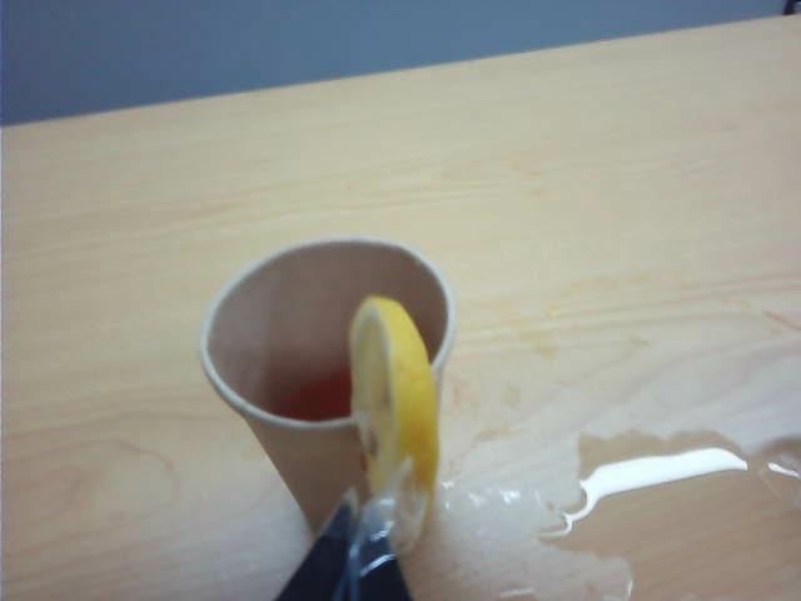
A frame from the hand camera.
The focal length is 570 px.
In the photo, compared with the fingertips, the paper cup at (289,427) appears higher.
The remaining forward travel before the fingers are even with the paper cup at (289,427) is 39 mm.
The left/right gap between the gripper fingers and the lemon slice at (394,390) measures 6 mm to the right.
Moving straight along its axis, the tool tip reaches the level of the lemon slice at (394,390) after 24 mm.
